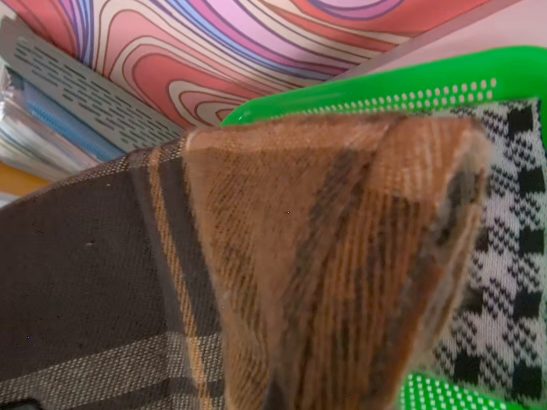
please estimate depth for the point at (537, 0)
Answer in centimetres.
32.1 cm

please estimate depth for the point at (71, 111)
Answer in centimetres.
41.4 cm

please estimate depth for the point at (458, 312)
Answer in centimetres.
23.9 cm

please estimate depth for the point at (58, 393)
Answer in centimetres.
20.1 cm

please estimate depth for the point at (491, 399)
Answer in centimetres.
21.3 cm

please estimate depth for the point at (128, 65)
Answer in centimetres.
49.5 cm

